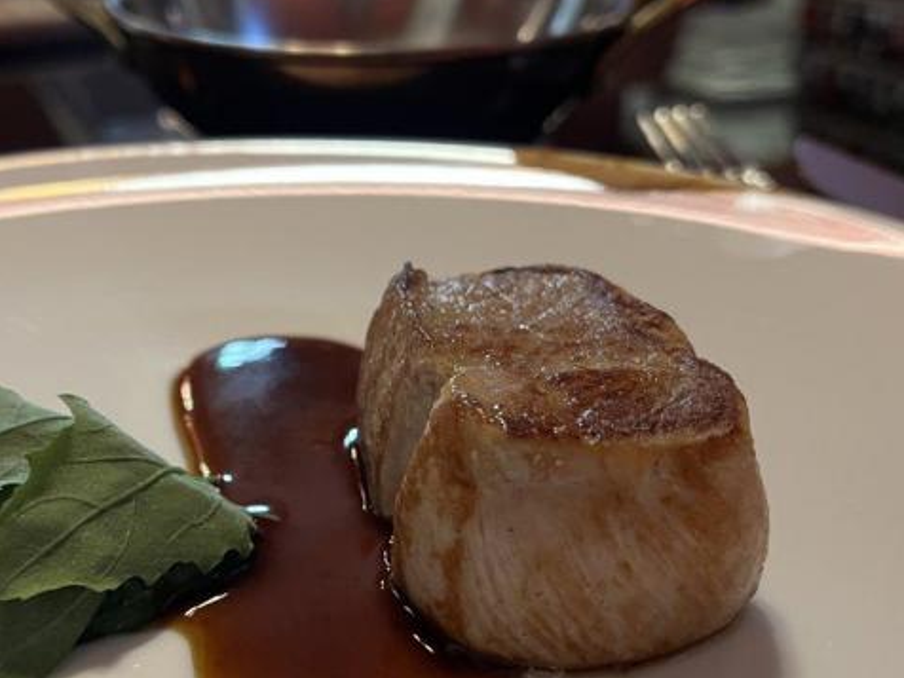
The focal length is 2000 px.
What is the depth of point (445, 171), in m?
0.435
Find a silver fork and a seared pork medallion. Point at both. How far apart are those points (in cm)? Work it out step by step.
Silver fork: pixel (696, 145), depth ≈ 50.7 cm
Seared pork medallion: pixel (555, 468), depth ≈ 29.7 cm
Offset in the image plane ≈ 9.6 cm
Depth offset = 50.7 - 29.7 = 21.0 cm
Distance = sqrt(offset in the image plane^2 + depth offset^2) = sqrt(9.6^2 + 21.0^2) = 23.1 cm
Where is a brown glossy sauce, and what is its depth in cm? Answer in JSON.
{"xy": [302, 555], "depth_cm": 33.2}
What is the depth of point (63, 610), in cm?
30.5
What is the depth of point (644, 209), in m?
0.417
